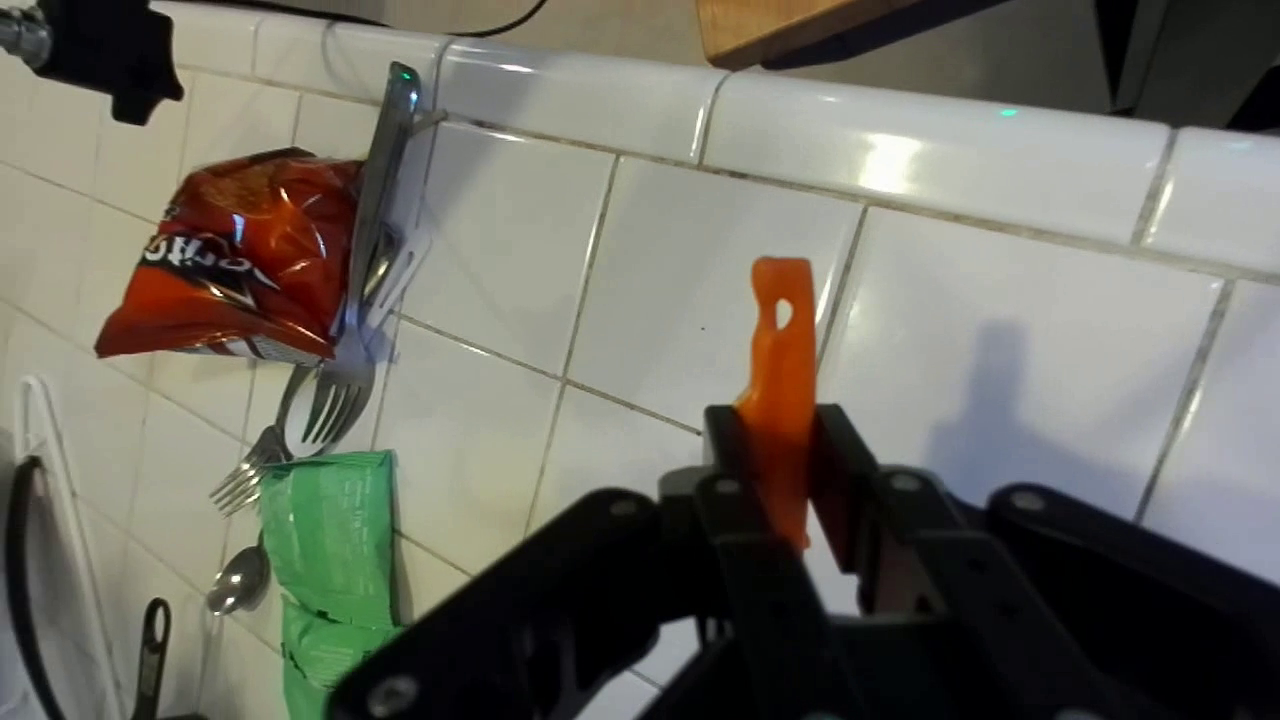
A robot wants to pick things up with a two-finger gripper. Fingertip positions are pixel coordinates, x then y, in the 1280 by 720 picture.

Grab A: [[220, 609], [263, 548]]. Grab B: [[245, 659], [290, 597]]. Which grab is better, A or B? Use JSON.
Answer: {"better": "A", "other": "misses"}

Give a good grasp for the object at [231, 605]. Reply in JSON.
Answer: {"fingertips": [[227, 554], [259, 612]]}

